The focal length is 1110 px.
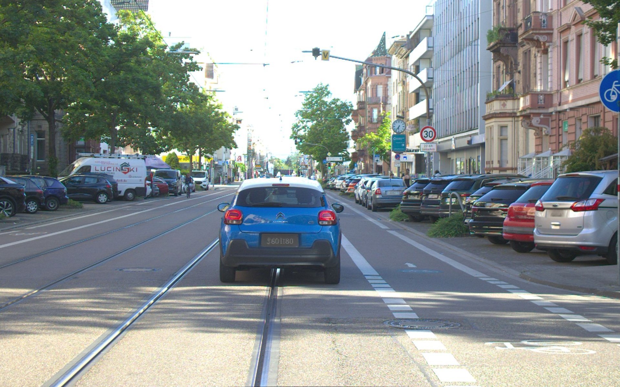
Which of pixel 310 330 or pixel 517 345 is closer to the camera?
pixel 517 345

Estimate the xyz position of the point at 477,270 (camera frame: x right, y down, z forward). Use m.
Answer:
(2.90, 1.37, 18.93)

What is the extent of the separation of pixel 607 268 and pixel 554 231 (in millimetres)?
1179

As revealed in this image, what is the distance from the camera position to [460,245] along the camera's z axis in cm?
2580

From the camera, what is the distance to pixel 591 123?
159 ft

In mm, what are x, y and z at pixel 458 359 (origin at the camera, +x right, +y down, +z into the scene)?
(1248, 1405, 9186)

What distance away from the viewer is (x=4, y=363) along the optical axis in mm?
8905

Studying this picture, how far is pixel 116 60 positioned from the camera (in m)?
45.7

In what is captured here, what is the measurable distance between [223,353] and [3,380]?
6.57 feet

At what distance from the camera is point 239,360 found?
9182 millimetres

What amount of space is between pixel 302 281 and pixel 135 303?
3.48 m

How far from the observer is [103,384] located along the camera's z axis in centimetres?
803

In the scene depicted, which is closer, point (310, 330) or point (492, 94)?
point (310, 330)

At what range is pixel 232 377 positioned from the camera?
849cm

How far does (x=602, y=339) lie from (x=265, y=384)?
3.79 meters

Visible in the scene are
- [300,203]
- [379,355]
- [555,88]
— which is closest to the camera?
[379,355]

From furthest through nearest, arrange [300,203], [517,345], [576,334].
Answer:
1. [300,203]
2. [576,334]
3. [517,345]

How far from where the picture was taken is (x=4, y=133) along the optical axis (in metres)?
64.8

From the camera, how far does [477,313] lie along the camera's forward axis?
12304 mm

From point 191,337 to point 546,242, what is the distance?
10326mm

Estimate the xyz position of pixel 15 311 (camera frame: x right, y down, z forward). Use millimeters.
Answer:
(-3235, 1343, 12264)

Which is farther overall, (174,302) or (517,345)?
(174,302)

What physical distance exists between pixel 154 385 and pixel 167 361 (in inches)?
45.1
